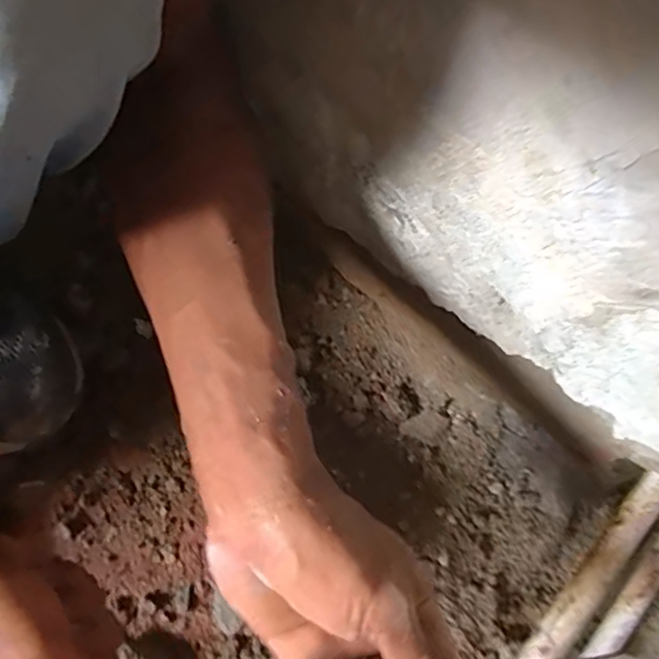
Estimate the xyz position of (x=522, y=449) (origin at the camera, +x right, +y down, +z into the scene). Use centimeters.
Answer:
(15.2, 9.5, 47.3)

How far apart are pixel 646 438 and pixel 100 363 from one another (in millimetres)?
418

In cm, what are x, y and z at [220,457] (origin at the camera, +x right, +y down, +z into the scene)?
(-4.8, 5.7, 27.0)

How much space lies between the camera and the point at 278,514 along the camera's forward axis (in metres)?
0.247

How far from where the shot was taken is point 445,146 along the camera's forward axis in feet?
1.029

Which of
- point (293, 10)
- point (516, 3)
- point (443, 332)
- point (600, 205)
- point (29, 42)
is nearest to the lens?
point (29, 42)

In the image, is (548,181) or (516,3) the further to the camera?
(548,181)

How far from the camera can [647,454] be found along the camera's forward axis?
372 millimetres

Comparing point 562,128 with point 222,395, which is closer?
point 562,128

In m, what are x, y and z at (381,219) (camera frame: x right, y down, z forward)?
(0.034, -0.071, 0.397)

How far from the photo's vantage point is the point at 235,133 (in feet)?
1.095

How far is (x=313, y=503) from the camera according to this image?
251 mm

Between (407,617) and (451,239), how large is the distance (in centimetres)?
21.0

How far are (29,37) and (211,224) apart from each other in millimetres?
156

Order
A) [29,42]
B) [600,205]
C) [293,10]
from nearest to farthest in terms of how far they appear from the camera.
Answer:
[29,42] → [600,205] → [293,10]

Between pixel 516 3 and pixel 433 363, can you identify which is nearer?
pixel 516 3

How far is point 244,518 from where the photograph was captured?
25.7 cm

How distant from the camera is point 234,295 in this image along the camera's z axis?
30.0cm

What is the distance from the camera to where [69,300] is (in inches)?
21.10

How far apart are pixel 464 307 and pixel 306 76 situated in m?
0.167

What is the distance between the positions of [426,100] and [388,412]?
25.4cm

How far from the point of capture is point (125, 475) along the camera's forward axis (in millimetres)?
472

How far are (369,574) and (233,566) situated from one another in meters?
0.062
